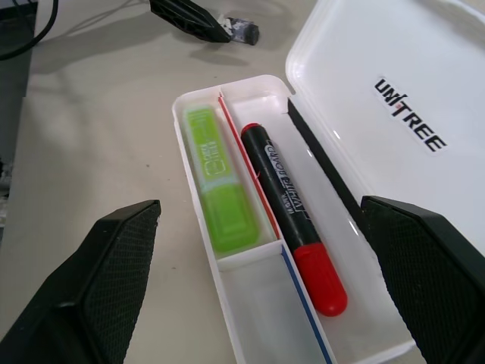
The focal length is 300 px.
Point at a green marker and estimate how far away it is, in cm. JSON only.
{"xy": [219, 189], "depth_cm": 18.2}
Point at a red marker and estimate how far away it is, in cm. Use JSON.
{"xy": [292, 216], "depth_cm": 16.7}
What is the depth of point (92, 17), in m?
0.344
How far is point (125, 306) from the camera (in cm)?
7.2
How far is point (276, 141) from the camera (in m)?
0.220
